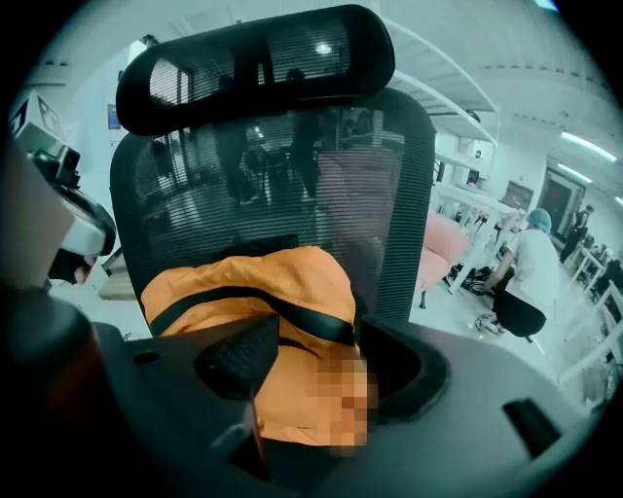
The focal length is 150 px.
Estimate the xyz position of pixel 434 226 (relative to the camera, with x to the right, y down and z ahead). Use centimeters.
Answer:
(62.6, -9.3, 64.2)

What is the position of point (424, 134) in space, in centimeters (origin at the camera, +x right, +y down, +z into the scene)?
(16.2, -16.2, 15.6)

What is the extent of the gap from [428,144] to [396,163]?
0.060 metres

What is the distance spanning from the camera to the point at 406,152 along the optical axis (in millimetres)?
166

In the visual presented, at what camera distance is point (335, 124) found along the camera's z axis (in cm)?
17.2

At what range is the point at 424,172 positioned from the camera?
0.554 ft

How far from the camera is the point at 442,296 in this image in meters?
0.945

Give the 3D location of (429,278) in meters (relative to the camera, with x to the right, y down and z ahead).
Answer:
(0.516, 0.157, 0.553)

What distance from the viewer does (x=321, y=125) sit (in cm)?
17.2

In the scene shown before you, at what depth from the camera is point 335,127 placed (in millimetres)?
174

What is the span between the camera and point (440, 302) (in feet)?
2.954

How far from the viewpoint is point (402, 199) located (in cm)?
18.1

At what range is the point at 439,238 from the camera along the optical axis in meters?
0.609

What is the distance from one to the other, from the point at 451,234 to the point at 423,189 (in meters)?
0.638
